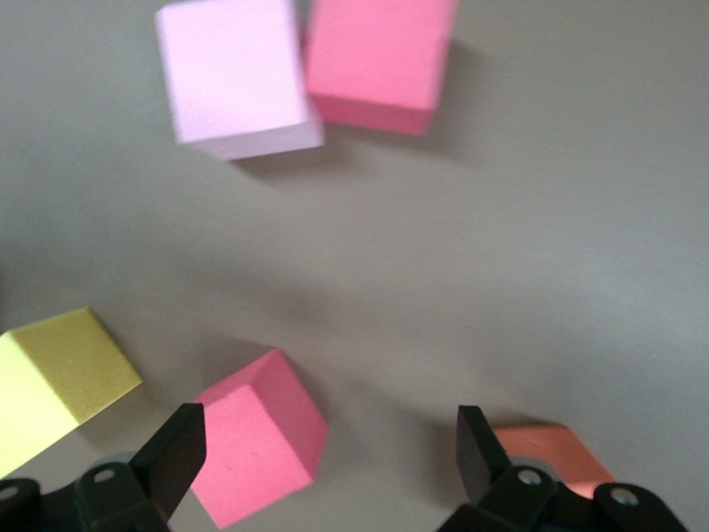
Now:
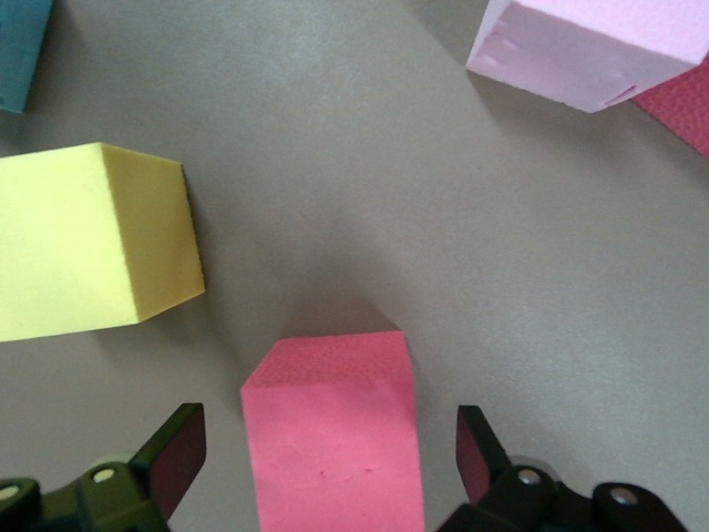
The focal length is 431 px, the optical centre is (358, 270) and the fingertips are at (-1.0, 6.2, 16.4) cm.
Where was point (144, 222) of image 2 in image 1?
[63, 361]
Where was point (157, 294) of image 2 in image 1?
[92, 401]
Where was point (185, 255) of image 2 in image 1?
[112, 365]
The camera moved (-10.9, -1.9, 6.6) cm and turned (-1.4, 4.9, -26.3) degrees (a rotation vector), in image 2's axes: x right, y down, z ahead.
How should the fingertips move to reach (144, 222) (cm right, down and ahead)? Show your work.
In image 1: (63, 361)
Lens distortion: small
With the camera's turn undone = (63, 361) rotated by (1.4, -4.9, 26.3) degrees = (-2, 198)
Parallax in x = -2 - 144 = -146 px
Pixels from centre = -2 - 358 = -360 px
Depth = (focal length · move right - pixels from centre · move ahead) / parallax = (431 · (-10.9) - (-360) · 6.6) / (-146) = (-4697.9 - (-2376)) / (-146) = -2321.9 / (-146) = 15.9 cm
Right of the camera = (x - centre x) · depth / focal length = (144 - 358) · 15.9 / 431 = -7.9 cm
Down from the camera = (y - centre y) · depth / focal length = (222 - 270) · 15.9 / 431 = -1.8 cm
Offset = (right, down, depth) - fingertips = (-7.9, -1.8, 15.9) - (-1.0, 6.2, 16.4) = (-6.9, -8.0, -0.5) cm
Would closing now pinch that exact spot? no
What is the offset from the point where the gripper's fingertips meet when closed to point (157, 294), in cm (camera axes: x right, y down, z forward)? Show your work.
In image 1: (92, 401)
Lens distortion: small
With the camera's turn undone = (92, 401) rotated by (1.4, -4.9, 26.3) degrees = (9, 250)
Parallax in x = 9 - 157 = -148 px
Pixels from centre = 9 - 358 = -349 px
Depth = (focal length · move right - pixels from centre · move ahead) / parallax = (431 · (-10.9) - (-349) · 6.6) / (-148) = (-4697.9 - (-2303.4)) / (-148) = -2394.5 / (-148) = 16.2 cm
Right of the camera = (x - centre x) · depth / focal length = (157 - 358) · 16.2 / 431 = -7.6 cm
Down from the camera = (y - centre y) · depth / focal length = (294 - 270) · 16.2 / 431 = 0.9 cm
Offset = (right, down, depth) - fingertips = (-7.6, 0.9, 16.2) - (-1.0, 6.2, 16.4) = (-6.6, -5.3, -0.2) cm
Would closing now pinch that exact spot? no
